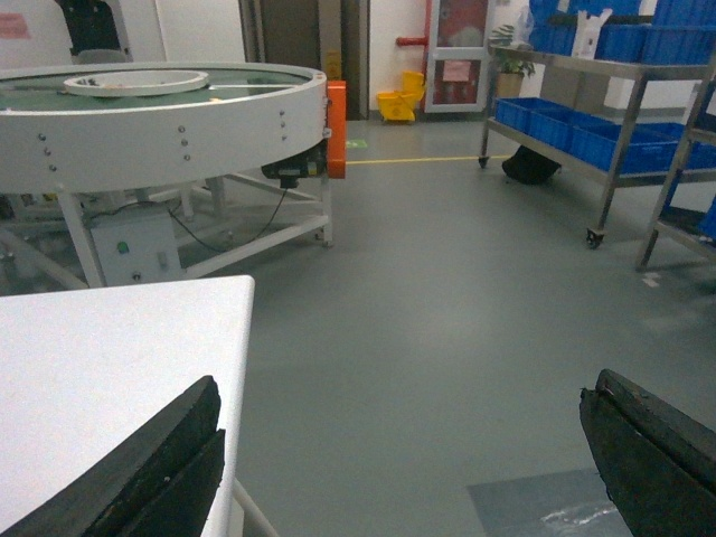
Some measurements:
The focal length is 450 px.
What is the true 3D distance from the point at [578, 25] to the point at [115, 329]? Reply in plain English.
Approximately 2866 mm.

Need to know how much deeper the point at [115, 329] is than the point at [118, 472]. Reply in plain English.
Around 471 mm deeper.

Is the point at [226, 406] more in the foreground than the point at [192, 493]?
Nope

In this picture, how far from the camera is the point at [273, 128]? Reply in plain English.
That's 1629 mm.

distance camera the point at [171, 414]
Reply in plain English.
Its depth is about 85 mm.

At what distance from the camera does the point at [578, 25] appear? Reply in plain English.
The depth is 2503 mm.

The point at [118, 472] from the point at [273, 128], distance? Reply in plain English.
It comes to 1691 mm.

